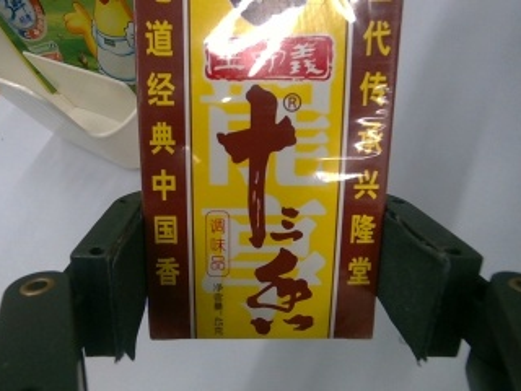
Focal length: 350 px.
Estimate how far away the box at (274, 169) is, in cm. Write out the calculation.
Actual span ≈ 5.2 cm
Edges: (142, 169), (386, 169)
Span in the image = 386 − 142 = 244 px
Depth = focal length × actual span / span in the image = 350 × 5.2 / 244 = 7.5 cm
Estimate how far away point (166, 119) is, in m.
0.074
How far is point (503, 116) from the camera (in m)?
0.187
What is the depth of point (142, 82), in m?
0.072
